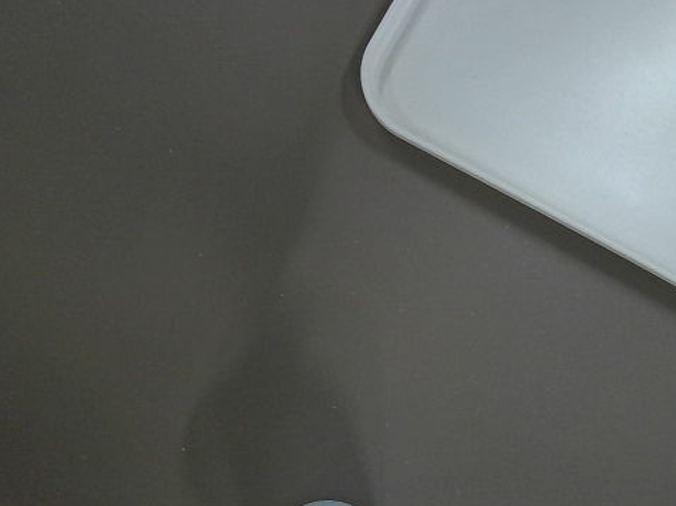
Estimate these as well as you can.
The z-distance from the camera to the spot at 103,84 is 32.4cm.
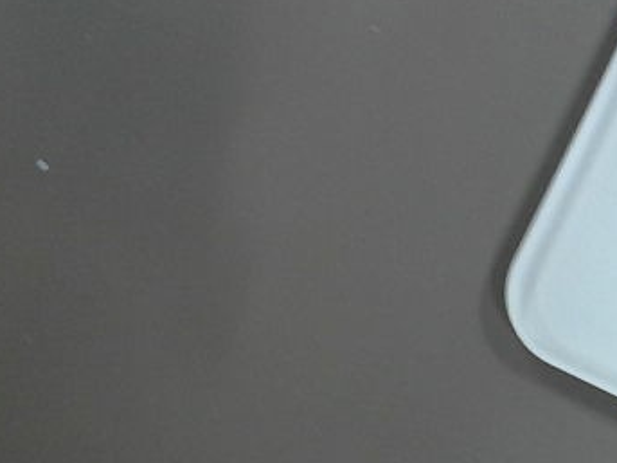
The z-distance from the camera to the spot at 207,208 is 37.4cm.
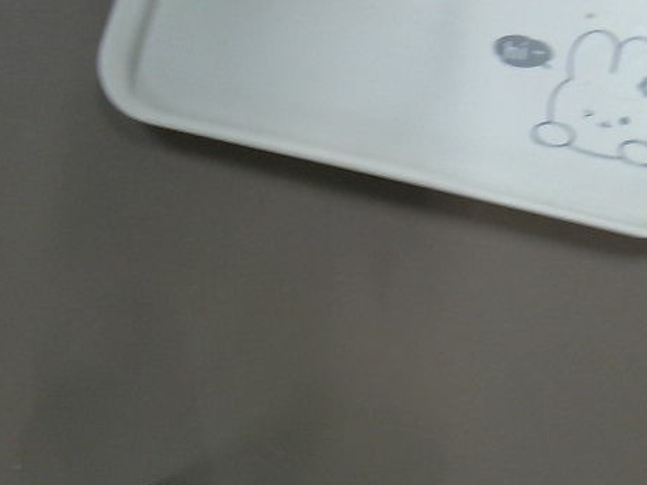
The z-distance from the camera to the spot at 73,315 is 33.0cm.
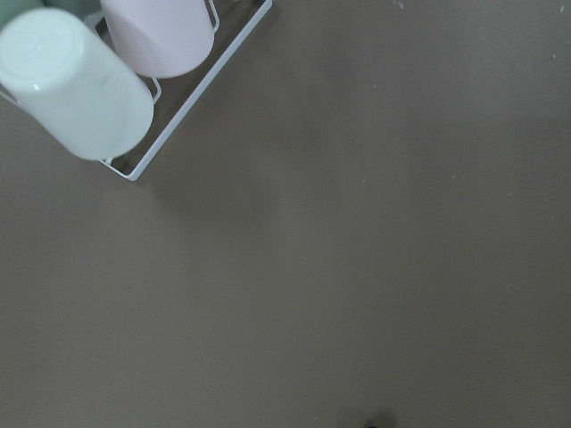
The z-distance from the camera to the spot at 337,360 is 36.2cm.
